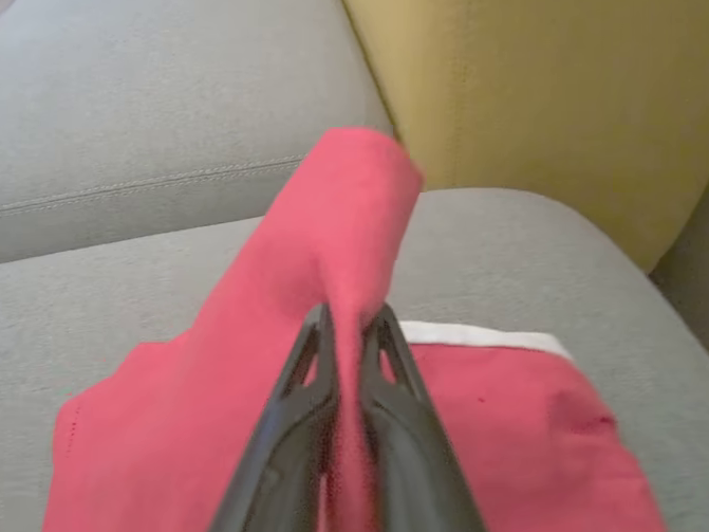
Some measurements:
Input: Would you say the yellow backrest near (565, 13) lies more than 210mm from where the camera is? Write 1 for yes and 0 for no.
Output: 1
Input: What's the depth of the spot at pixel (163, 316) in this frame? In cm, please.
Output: 30.0
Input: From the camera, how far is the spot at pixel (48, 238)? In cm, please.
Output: 46.8
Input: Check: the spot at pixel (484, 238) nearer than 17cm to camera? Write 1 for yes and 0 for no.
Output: 0
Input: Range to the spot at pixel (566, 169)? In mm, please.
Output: 468
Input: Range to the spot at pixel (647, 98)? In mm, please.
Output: 429
